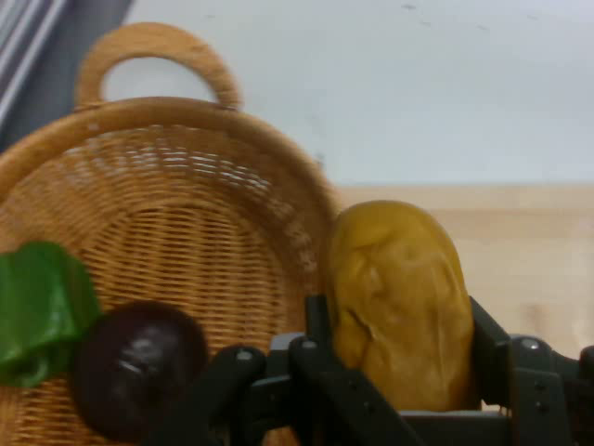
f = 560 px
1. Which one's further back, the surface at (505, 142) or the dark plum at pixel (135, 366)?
surface at (505, 142)
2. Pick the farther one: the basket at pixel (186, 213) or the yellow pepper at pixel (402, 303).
basket
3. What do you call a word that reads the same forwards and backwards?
A palindrome
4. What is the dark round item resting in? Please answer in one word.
Basket
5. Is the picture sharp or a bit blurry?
It is a bit soft and blurry overall.
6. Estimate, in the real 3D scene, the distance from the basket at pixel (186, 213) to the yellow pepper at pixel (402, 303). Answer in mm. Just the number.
293
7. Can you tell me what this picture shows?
A black gripper holds a shiny, yellowish-brown, pepper-like object beside a round wicker basket containing a green pepper-like item and a dark, round, plum-like item.
